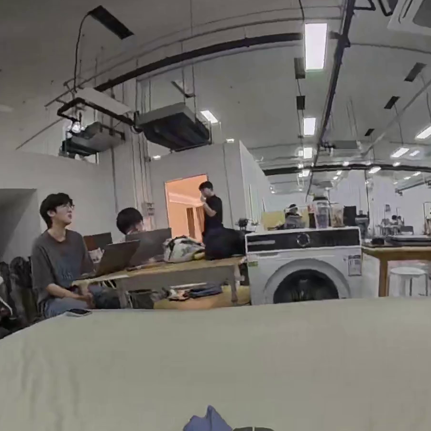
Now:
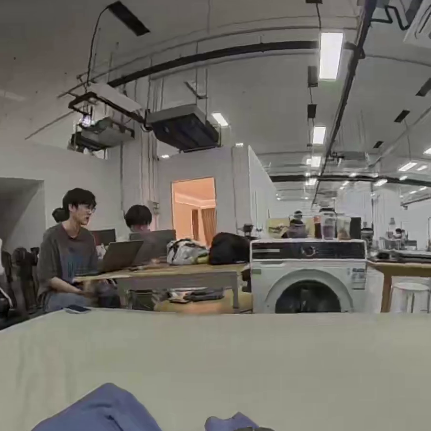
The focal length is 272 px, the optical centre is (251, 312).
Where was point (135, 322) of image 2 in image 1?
[133, 321]
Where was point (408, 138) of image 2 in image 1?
[399, 124]
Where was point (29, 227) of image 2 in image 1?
[25, 236]
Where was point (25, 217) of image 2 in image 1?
[20, 227]
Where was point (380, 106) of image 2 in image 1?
[368, 94]
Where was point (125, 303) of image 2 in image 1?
[124, 303]
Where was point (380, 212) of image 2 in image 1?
[375, 199]
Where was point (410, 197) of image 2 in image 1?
[404, 183]
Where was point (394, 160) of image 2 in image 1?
[386, 146]
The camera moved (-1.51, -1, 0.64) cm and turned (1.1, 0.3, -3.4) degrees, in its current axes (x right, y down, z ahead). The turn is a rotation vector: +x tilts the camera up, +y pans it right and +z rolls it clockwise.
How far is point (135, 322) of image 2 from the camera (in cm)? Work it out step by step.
In image 1: (133, 321)
Lens distortion: too large to triangulate
Depth by eye ≈ 105.9 cm
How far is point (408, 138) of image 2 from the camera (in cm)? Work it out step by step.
In image 1: (399, 124)
Lens distortion: too large to triangulate
Depth by eye ≈ 622.5 cm
